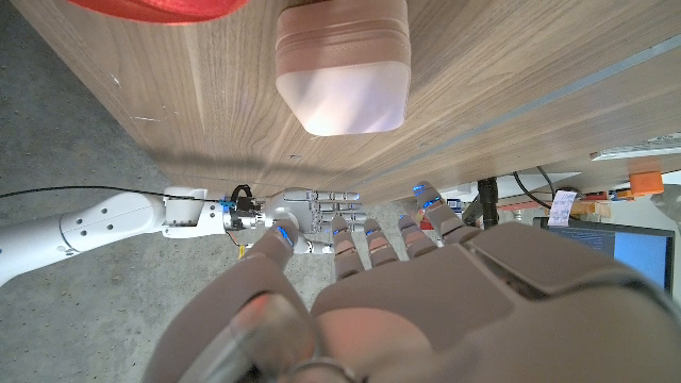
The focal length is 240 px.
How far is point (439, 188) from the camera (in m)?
0.719
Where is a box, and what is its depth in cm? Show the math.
Location: (341, 66)
Edge pixels: (276, 68), (410, 68)
Size in the image = 410 - 276 = 134 px
Real size ≈ 9.1 cm
Distance from the camera = focal length · real size / size in the image = 240 · 9.1 / 134 = 16.3 cm
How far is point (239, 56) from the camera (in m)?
0.212
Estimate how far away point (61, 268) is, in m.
0.653
